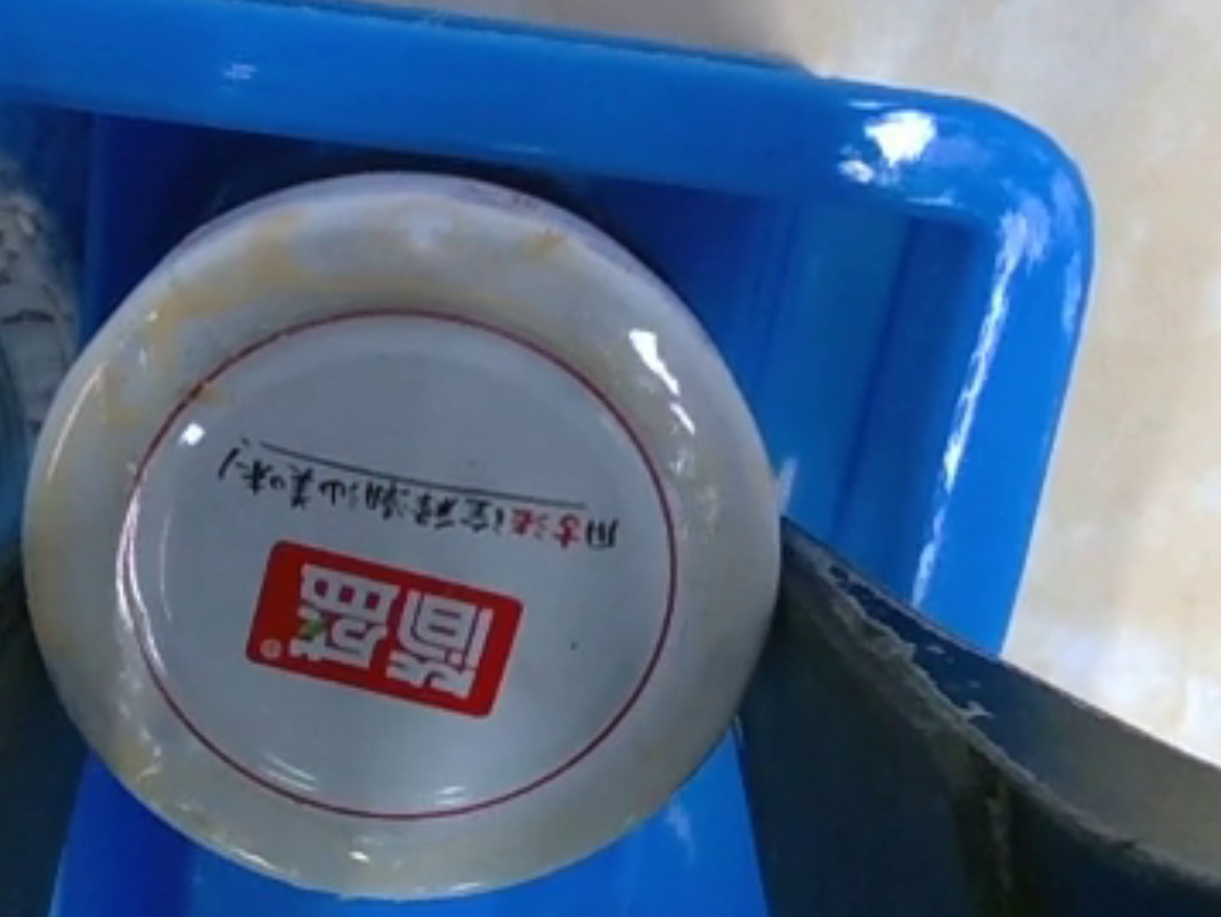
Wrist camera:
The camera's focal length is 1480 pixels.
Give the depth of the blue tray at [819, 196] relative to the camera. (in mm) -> About 125 millimeters.
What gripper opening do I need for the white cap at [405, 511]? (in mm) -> I'd estimate 60 millimeters.
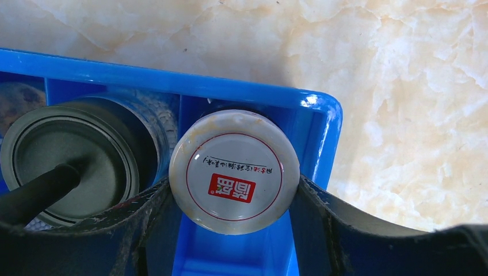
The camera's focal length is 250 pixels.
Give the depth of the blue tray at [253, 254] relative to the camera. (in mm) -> About 255 millimeters.
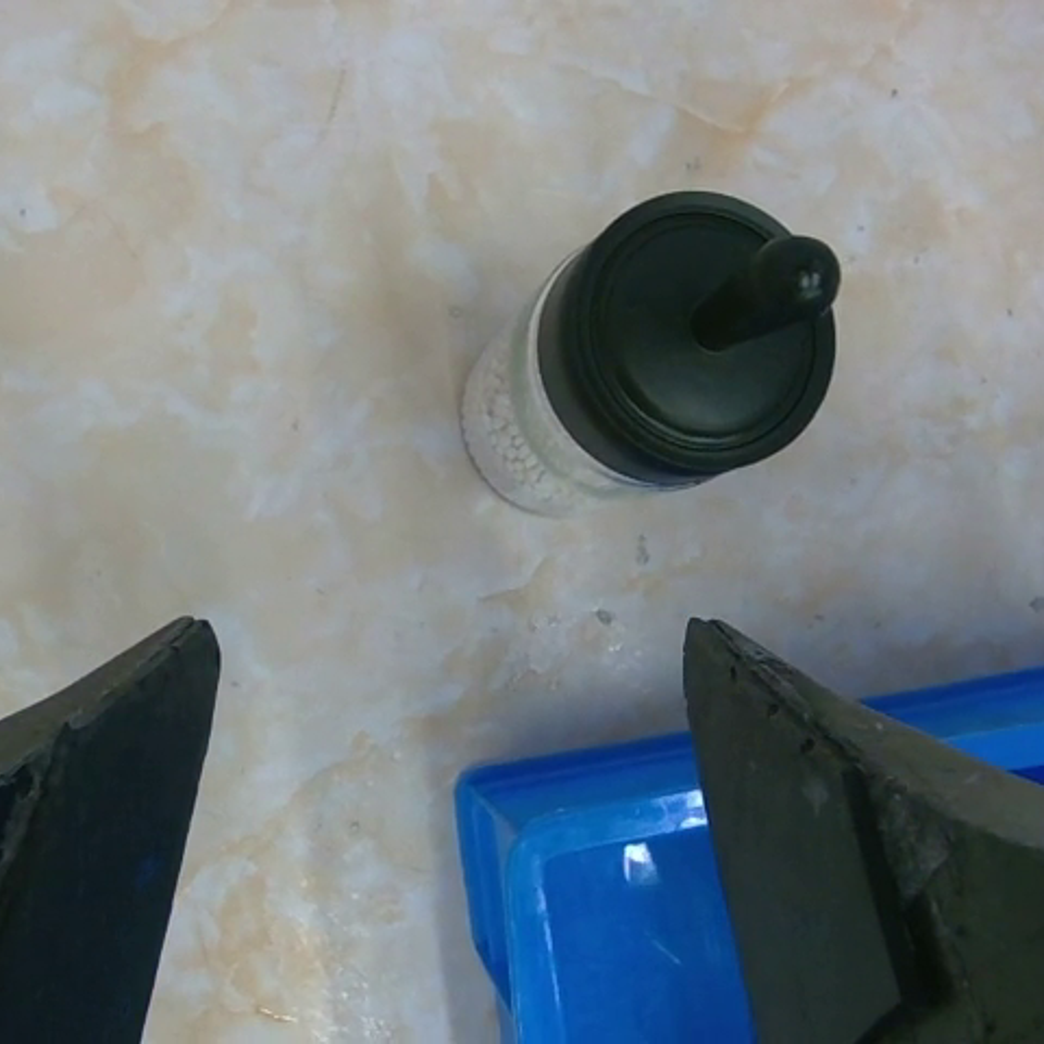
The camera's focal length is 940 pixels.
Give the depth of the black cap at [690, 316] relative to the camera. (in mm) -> About 198 millimeters.
